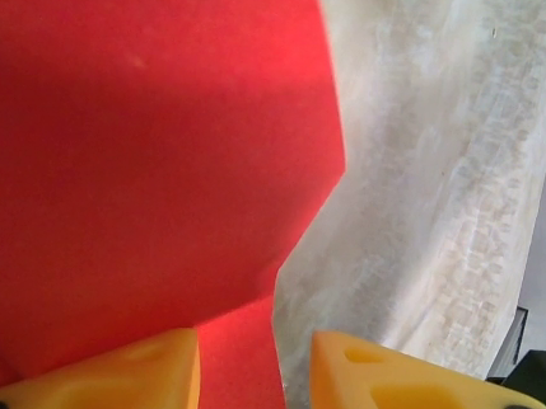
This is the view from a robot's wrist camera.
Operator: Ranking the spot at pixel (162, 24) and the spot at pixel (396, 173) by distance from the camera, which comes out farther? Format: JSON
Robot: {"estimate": "spot at pixel (396, 173)"}
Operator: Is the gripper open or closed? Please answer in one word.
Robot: Open
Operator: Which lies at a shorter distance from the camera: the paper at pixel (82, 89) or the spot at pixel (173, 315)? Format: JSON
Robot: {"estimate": "paper at pixel (82, 89)"}
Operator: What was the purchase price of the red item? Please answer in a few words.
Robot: The photo cannot show that.
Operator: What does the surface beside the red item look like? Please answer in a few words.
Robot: Whitish, with a mottled pattern.
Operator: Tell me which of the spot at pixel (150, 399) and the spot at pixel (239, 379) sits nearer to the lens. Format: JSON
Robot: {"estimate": "spot at pixel (150, 399)"}
